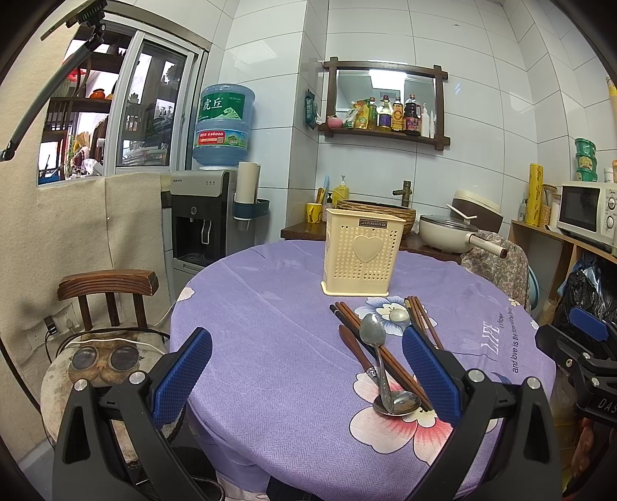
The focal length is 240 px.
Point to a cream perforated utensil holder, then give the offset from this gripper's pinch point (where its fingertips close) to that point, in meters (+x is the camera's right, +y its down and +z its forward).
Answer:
(363, 254), offset (0.099, -0.043, 0.287)

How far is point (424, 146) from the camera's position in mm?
1135

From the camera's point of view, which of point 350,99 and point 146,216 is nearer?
point 146,216

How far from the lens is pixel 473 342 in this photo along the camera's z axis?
0.281 m

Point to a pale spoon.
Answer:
(399, 316)

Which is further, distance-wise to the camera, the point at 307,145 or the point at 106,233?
the point at 307,145

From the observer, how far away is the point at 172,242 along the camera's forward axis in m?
0.993

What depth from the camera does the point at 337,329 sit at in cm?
33.4

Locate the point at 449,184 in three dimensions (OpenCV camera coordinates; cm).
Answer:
(81.9, -43.9, 114.6)

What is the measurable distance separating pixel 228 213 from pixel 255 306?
0.641m

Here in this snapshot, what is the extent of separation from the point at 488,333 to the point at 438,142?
3.806ft

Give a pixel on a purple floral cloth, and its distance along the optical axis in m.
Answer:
(270, 328), 0.321 m

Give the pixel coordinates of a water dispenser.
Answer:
(208,216)

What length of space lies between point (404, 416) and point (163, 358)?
21.9 cm

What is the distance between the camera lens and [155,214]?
0.893m

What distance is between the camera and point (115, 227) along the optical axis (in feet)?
2.281

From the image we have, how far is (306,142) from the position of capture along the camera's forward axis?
114.8cm

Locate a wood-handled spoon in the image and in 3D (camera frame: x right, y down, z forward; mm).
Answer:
(397, 403), at (91, 146, 196)

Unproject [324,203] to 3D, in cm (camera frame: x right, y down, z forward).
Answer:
(9.3, -32.1, 132.0)

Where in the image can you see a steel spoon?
(376, 347)

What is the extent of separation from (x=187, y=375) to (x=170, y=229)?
109.8 centimetres

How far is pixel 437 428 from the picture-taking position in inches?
6.19

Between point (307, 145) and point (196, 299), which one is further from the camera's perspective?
point (307, 145)
